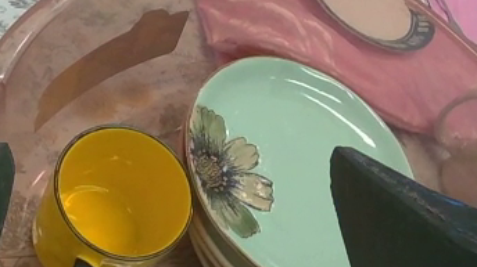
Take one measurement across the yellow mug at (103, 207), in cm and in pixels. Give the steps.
Real span ~ 11.3 cm
Edge pixels: (37, 255), (176, 156)
Apparent span = sqrt((176 - 37)**2 + (255 - 156)**2) = 171 px
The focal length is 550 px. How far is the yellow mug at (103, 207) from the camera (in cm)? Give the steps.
Depth = focal length * real span / apparent span = 550 * 11.3 / 171 = 36.3 cm
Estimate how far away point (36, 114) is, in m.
0.359
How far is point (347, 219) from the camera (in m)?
0.136
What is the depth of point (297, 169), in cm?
41.4
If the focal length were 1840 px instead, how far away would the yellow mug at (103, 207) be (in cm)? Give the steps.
Depth = focal length * real span / apparent span = 1840 * 11.3 / 171 = 121.6 cm
